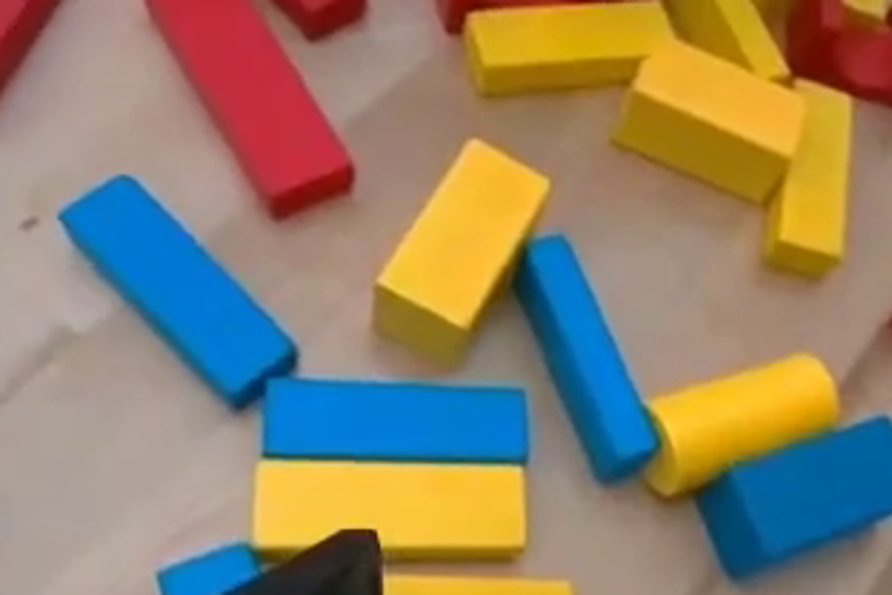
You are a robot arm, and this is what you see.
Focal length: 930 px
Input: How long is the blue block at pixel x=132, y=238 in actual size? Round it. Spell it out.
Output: Three inches
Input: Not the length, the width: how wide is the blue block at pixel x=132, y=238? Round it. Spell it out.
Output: One inch
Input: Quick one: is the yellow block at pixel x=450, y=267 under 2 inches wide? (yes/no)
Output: Yes
